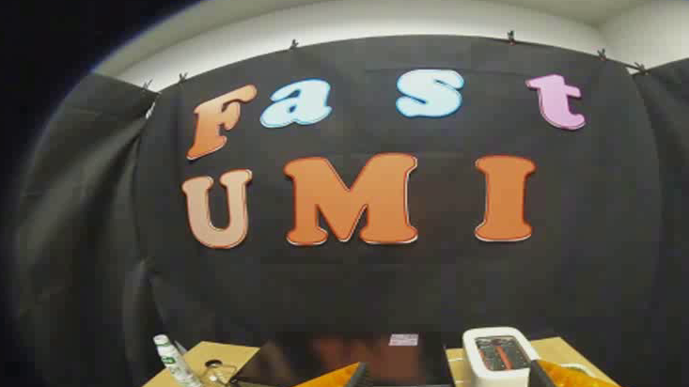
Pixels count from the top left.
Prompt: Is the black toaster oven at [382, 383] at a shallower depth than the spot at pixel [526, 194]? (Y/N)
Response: Y

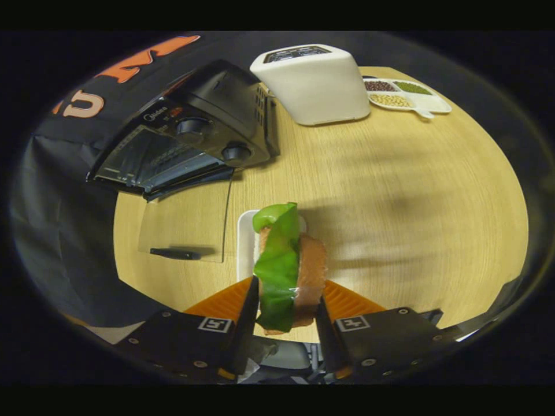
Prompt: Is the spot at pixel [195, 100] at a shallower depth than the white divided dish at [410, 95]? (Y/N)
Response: Y

